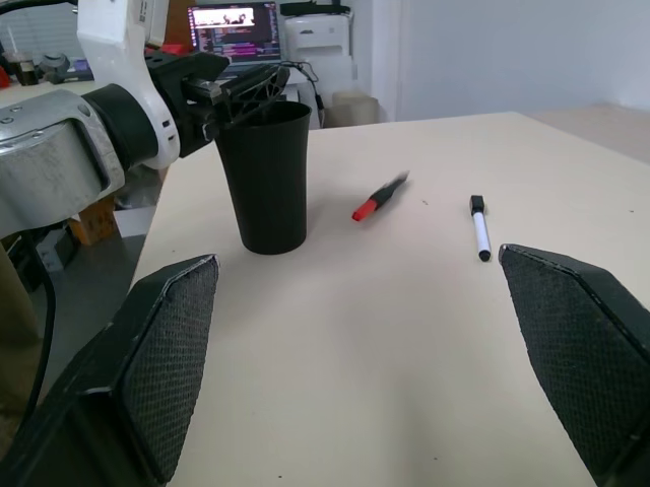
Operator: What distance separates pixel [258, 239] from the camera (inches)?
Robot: Pixel [258, 239] sits about 13.6 inches away.
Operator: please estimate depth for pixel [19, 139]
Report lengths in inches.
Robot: Looks like 7.2 inches.
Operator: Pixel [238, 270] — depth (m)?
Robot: It's 0.333 metres away.
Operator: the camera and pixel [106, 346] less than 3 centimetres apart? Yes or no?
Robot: No
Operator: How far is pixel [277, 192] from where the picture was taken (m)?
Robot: Roughly 0.318 metres.
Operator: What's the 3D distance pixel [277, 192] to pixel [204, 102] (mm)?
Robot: Around 94 millimetres, point to point.
